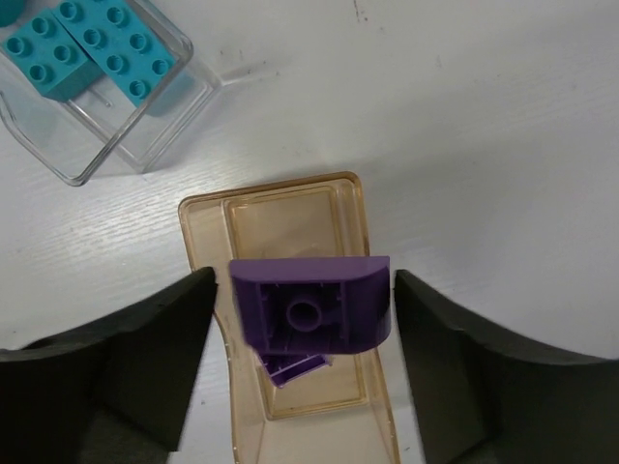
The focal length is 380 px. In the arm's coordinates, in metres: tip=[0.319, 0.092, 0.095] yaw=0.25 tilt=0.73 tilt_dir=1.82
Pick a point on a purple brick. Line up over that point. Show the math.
Purple brick: at (300, 304)
Spot straight below the gripper: (303, 277)
Error right in the image ≈ 0.000 m
Error up in the image ≈ -0.003 m
Image right, in the arm's axes = (cos(yaw), sin(yaw)) = (cos(0.25), sin(0.25)) = (0.969, 0.247)
Image up, in the arm's axes = (-sin(yaw), cos(yaw)) = (-0.247, 0.969)
Move = error right · image right + error up · image up = 0.000 · (0.969, 0.247) + (-0.003) · (-0.247, 0.969) = (0.001, -0.003) m
New position = tip + move = (0.319, 0.092) + (0.001, -0.003) = (0.320, 0.089) m
Distance to move = √(0.001² + (-0.003)²) = 0.003 m
Lined up to begin with (within 0.02 m)? 0.003 < 0.02, so yes
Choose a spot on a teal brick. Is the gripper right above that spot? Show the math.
Teal brick: at (42, 48)
Spot straight below the gripper: (303, 277)
Error right in the image ≈ -0.134 m
Error up in the image ≈ 0.104 m
Image right, in the arm's axes = (cos(yaw), sin(yaw)) = (cos(0.25), sin(0.25)) = (0.969, 0.247)
Image up, in the arm's axes = (-sin(yaw), cos(yaw)) = (-0.247, 0.969)
Move = error right · image right + error up · image up = -0.134 · (0.969, 0.247) + 0.104 · (-0.247, 0.969) = (-0.156, 0.068) m
New position = tip + move = (0.319, 0.092) + (-0.156, 0.068) = (0.163, 0.160) m
Distance to move = √((-0.156)² + 0.068²) = 0.170 m
Lined up (within 0.02 m)? 0.170 ≥ 0.02, so no
